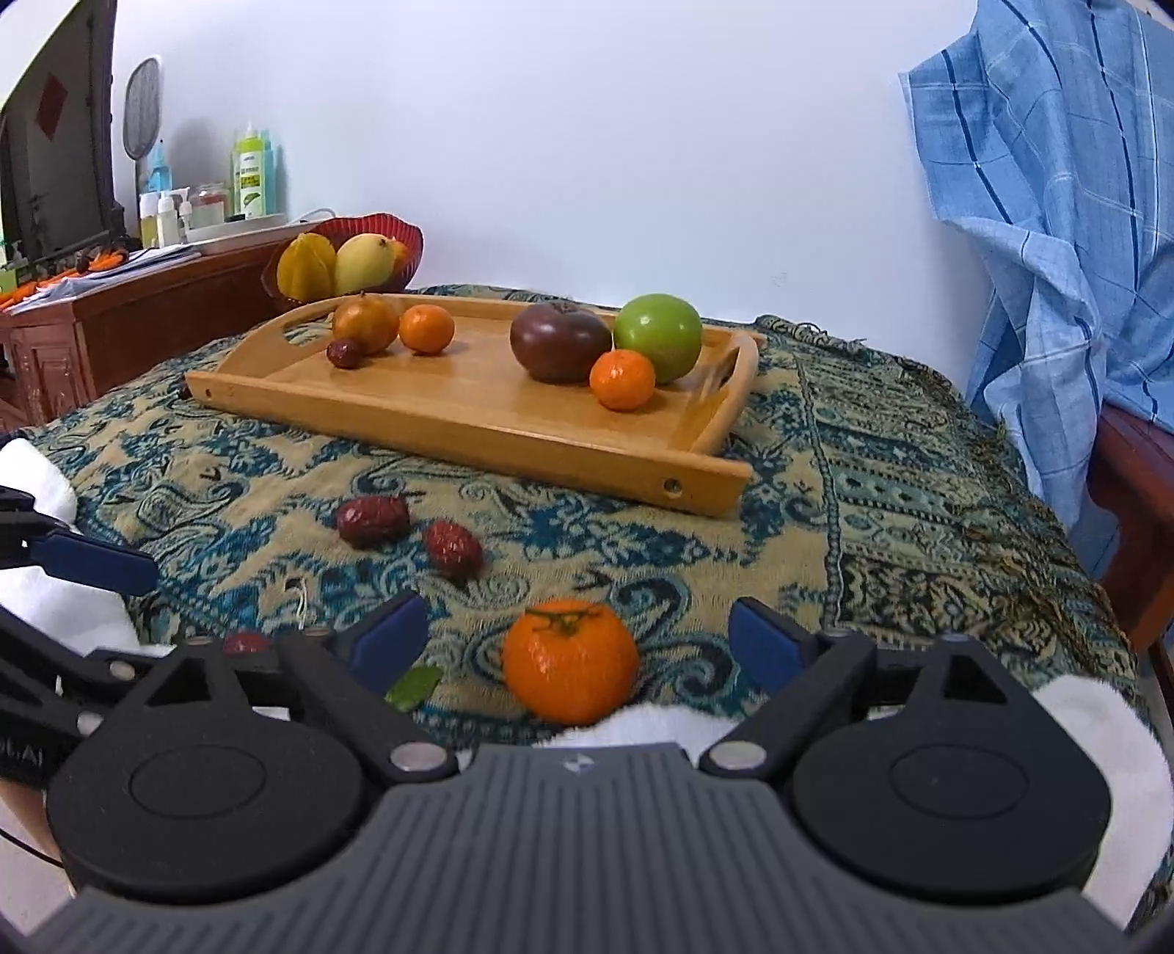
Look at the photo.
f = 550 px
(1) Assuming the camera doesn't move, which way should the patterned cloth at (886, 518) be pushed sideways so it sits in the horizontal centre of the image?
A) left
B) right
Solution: A
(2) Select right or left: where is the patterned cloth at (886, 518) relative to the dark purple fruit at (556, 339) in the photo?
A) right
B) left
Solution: A
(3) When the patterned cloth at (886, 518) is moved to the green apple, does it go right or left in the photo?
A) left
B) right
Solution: A
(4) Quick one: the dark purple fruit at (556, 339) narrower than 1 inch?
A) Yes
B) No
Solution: B
